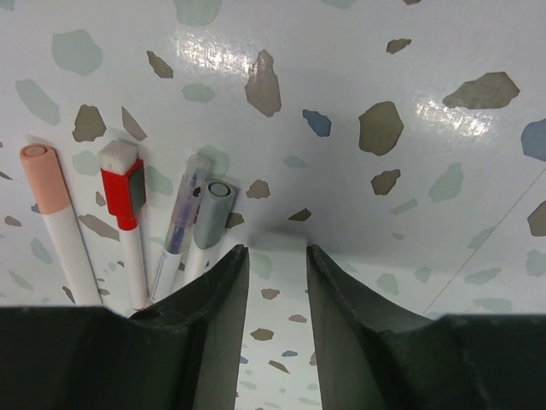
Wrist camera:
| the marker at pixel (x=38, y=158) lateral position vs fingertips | left: 9.8 cm |
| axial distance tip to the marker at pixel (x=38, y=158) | 2.2 cm |
